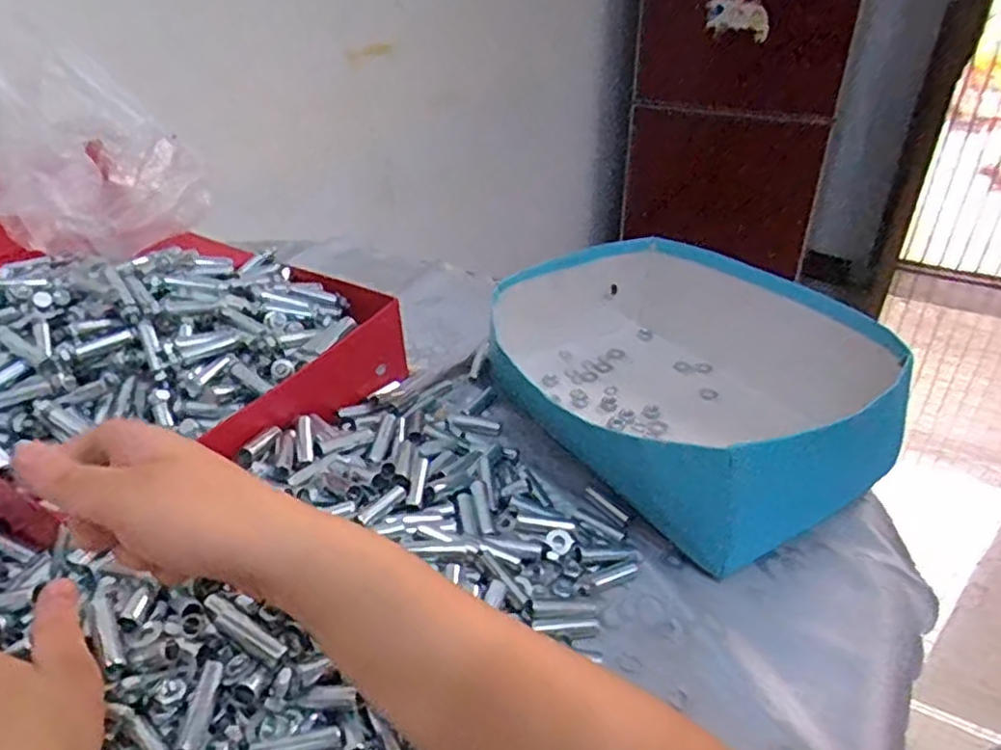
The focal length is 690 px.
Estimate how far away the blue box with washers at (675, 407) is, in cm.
56.4
